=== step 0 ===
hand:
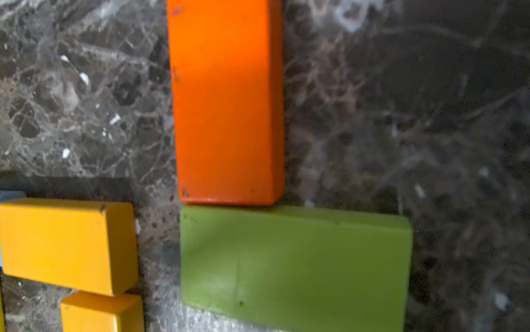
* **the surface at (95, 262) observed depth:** 108 mm.
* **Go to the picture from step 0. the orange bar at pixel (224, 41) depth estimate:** 89 mm.
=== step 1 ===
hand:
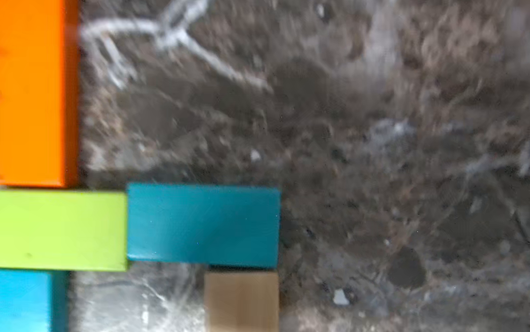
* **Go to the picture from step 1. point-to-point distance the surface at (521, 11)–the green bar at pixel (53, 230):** 208 mm.
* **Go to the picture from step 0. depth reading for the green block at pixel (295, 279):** 89 mm.
